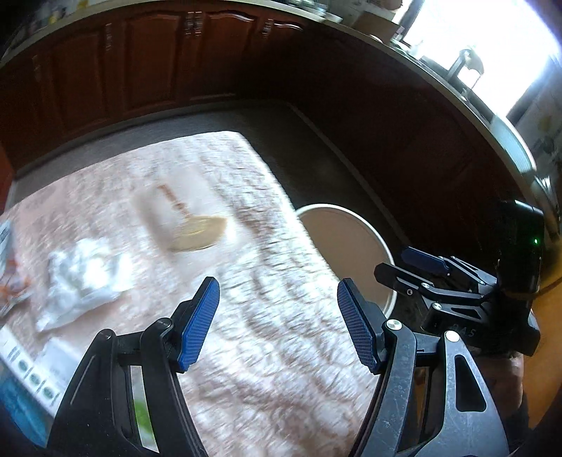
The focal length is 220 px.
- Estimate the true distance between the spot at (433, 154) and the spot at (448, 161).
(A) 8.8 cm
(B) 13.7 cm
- (A) 8.8 cm
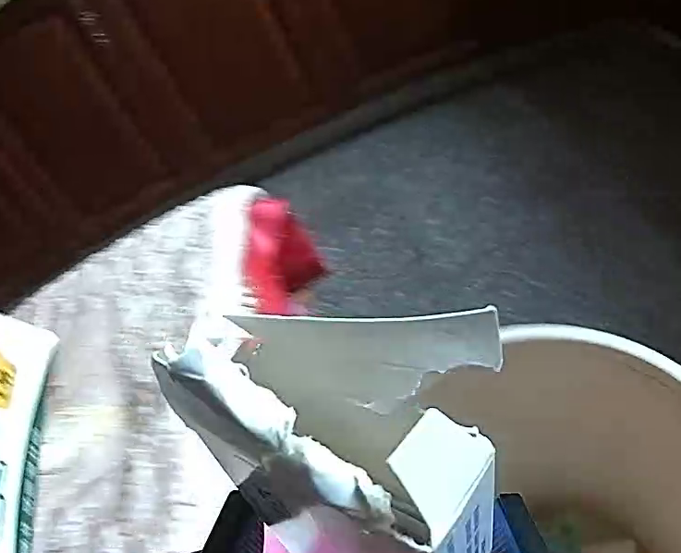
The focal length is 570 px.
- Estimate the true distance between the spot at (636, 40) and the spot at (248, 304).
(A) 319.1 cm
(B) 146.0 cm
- (B) 146.0 cm
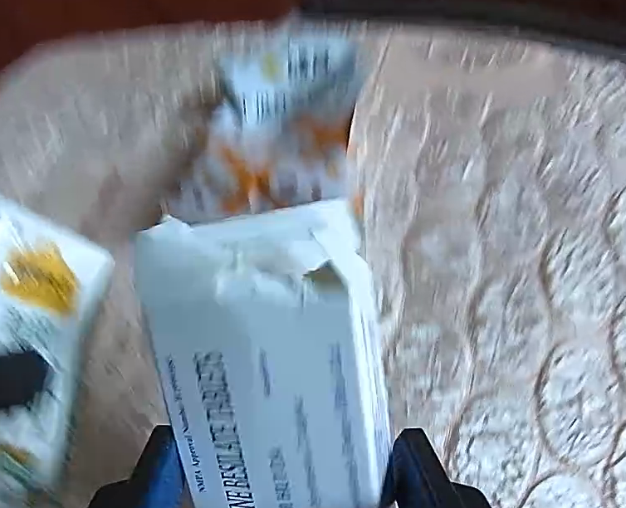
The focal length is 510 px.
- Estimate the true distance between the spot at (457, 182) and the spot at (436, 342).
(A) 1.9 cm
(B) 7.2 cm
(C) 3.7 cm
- (B) 7.2 cm
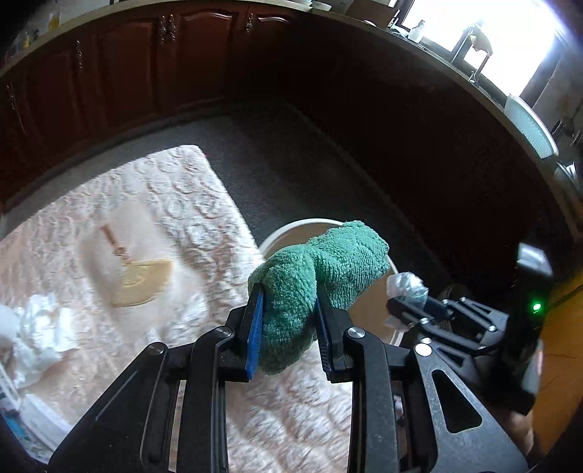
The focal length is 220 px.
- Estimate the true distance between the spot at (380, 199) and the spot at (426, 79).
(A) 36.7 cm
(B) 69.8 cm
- (B) 69.8 cm
